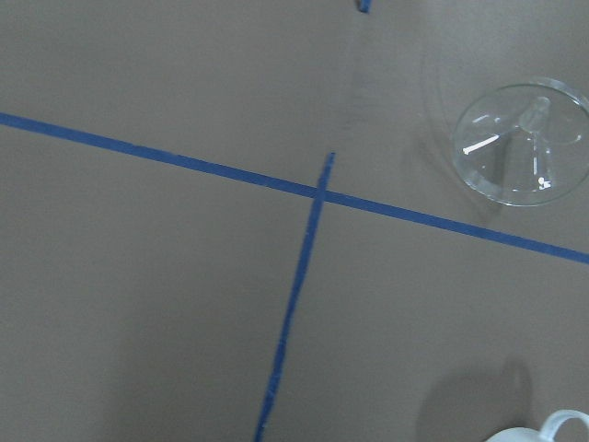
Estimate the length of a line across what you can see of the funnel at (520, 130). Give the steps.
True size ≈ 12.1 cm
Edge pixels: (520, 83), (520, 205)
Size in pixels = 205 - 83 = 122 px
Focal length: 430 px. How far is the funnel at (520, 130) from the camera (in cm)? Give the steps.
Distance = focal length * true size / size in pixels = 430 * 12.1 / 122 = 42.6 cm
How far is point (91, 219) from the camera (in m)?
0.361
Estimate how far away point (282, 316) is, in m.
0.379
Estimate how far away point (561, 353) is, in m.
0.411
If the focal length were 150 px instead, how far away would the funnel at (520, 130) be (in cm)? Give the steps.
Distance = focal length * true size / size in pixels = 150 * 12.1 / 122 = 14.9 cm
